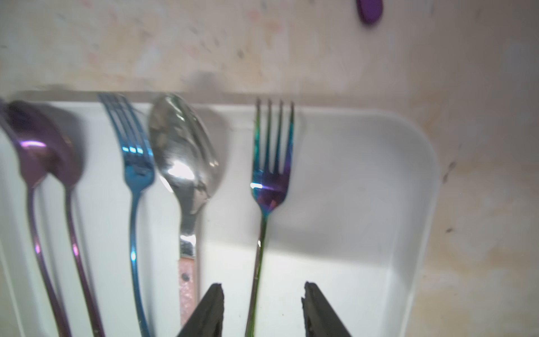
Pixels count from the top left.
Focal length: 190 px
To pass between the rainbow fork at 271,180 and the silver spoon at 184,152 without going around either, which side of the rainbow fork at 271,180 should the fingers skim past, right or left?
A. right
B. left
B.
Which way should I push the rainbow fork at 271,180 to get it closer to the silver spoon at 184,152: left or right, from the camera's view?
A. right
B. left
B.
